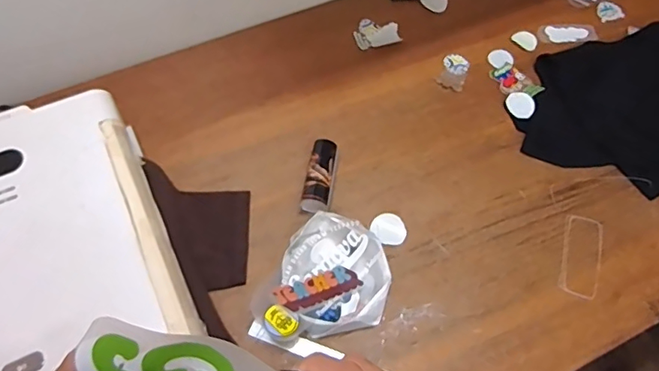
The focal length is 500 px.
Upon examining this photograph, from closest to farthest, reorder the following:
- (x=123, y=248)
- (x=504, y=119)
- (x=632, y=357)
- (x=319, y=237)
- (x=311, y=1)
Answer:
(x=123, y=248), (x=319, y=237), (x=504, y=119), (x=311, y=1), (x=632, y=357)

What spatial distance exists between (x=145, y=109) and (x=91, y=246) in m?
0.40

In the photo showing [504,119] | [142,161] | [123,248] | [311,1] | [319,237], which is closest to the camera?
[123,248]

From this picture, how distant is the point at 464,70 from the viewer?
1.08 m

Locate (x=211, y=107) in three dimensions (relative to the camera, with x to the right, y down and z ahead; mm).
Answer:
(-240, -158, 1021)

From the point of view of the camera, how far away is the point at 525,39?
1126 millimetres

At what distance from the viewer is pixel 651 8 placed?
1.17 m

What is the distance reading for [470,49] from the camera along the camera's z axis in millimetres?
1113

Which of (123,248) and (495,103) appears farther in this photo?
(495,103)

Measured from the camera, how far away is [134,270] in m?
0.69

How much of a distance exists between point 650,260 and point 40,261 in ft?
3.20

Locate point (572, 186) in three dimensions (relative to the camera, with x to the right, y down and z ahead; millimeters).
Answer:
(459, 2, 950)

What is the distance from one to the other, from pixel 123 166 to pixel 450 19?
0.79 meters

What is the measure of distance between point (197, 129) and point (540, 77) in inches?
28.40

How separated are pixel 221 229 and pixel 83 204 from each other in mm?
239

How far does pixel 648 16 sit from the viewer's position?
115.4 cm

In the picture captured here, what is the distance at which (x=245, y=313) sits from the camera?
81.8cm

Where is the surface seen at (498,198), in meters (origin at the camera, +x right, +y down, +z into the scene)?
(0.312, 0.024, 0.932)

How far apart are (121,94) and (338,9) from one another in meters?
0.51

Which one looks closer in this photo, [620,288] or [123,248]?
[123,248]

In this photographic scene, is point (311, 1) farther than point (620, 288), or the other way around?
point (311, 1)

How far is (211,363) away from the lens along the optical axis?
29.2 cm

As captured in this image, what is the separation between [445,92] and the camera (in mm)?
1051
